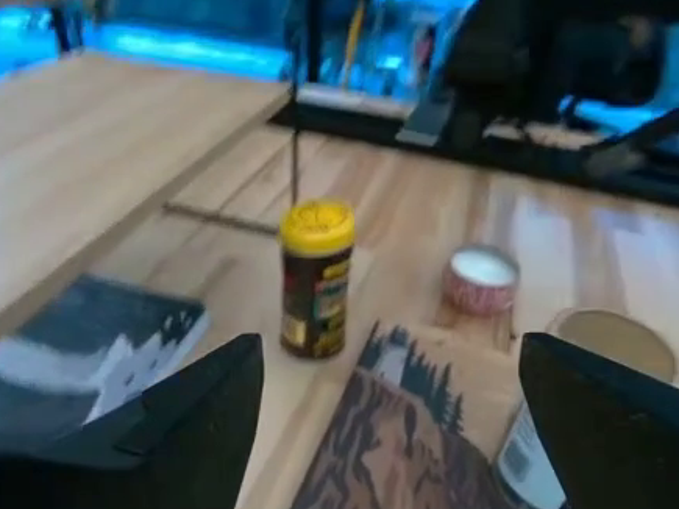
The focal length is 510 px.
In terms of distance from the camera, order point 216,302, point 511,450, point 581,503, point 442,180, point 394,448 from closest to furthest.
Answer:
point 581,503, point 511,450, point 394,448, point 216,302, point 442,180

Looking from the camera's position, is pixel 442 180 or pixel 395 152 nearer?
pixel 442 180

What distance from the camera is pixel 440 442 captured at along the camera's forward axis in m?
0.305

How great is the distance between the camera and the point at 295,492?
280mm

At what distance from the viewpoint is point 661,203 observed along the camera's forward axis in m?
0.587

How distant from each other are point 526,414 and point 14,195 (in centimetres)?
27.4

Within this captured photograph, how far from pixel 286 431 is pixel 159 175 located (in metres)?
0.171

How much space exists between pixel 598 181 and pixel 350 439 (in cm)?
46.4

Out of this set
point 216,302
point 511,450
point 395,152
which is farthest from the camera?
point 395,152

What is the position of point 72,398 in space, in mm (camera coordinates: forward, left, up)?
(310, 167, -91)

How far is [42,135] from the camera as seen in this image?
298 mm

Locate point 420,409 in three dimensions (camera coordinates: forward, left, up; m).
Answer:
(0.325, -0.052, -0.101)

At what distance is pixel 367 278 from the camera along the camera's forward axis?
0.444 metres

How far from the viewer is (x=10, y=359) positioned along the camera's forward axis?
33.4 cm

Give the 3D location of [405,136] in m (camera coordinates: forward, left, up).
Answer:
(0.649, -0.083, 0.149)

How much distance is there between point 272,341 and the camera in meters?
0.375

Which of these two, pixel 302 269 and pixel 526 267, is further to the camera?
pixel 526 267

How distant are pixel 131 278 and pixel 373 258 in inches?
8.33

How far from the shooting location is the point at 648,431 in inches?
2.55

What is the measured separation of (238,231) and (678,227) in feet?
1.556

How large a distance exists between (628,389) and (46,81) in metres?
0.415

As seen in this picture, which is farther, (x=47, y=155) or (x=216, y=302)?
(x=216, y=302)

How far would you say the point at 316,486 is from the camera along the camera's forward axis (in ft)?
0.914
